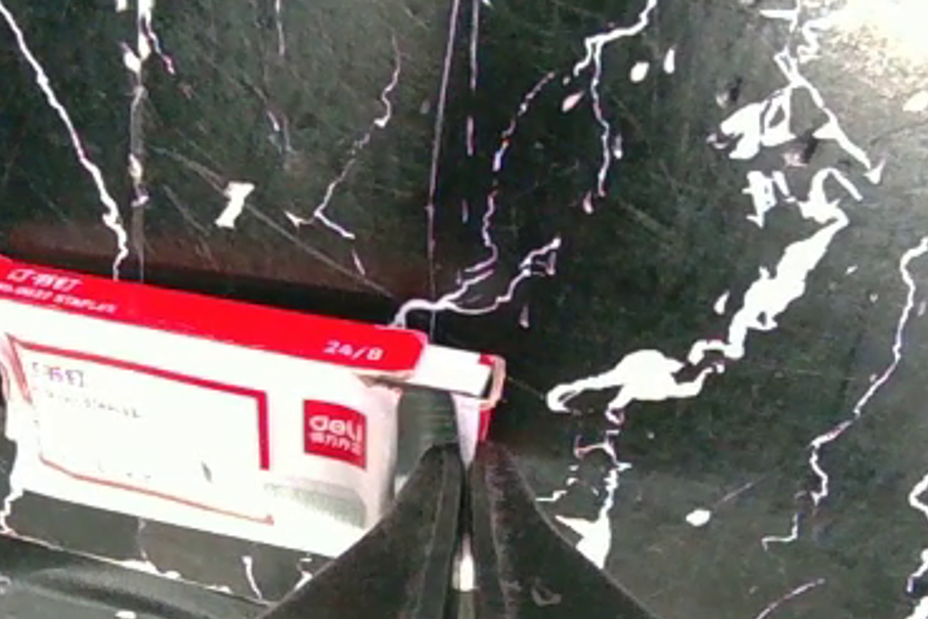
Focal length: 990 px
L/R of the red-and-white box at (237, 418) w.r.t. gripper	left
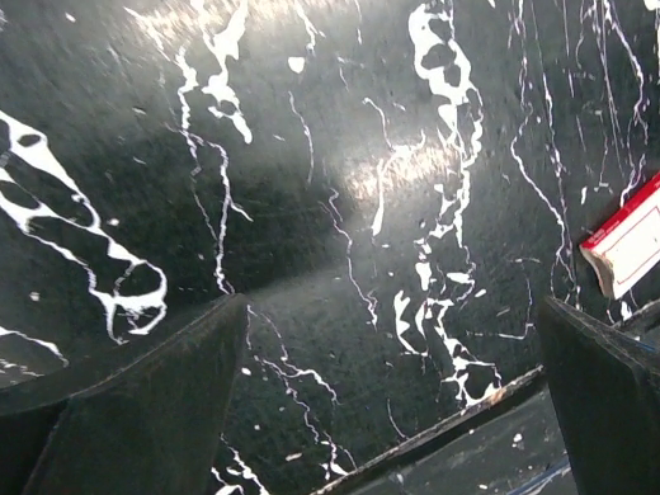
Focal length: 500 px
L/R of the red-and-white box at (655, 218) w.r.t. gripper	right
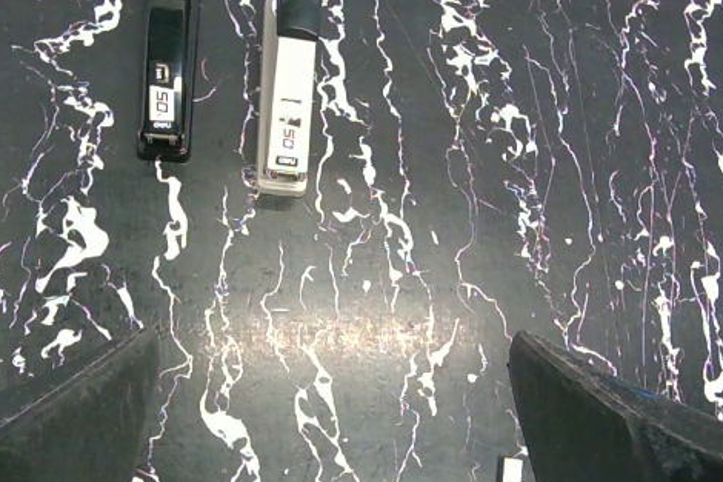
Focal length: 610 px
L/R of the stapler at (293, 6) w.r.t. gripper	left
